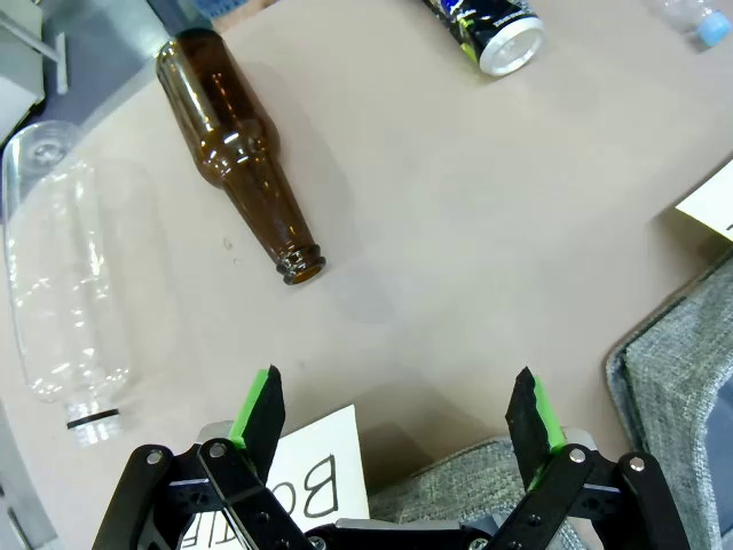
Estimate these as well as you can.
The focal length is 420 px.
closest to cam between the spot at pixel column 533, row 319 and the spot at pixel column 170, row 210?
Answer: The spot at pixel column 533, row 319
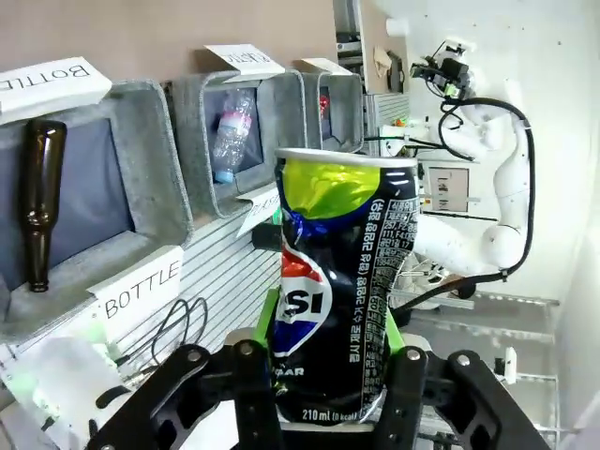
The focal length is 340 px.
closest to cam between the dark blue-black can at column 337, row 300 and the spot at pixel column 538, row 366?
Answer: The dark blue-black can at column 337, row 300
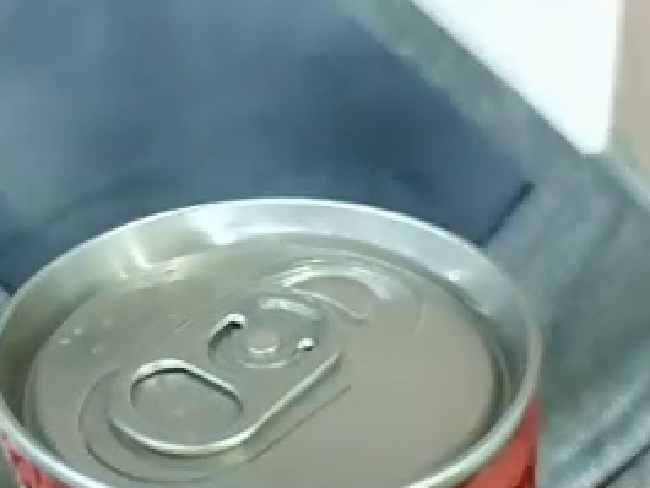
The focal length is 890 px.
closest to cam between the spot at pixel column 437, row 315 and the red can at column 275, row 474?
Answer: The red can at column 275, row 474
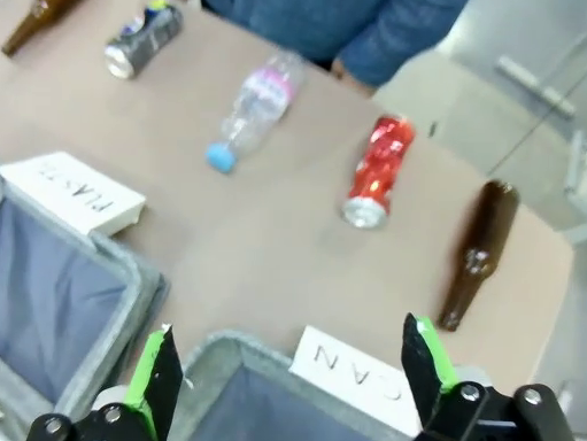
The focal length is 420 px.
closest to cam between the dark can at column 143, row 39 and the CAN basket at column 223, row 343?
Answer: The CAN basket
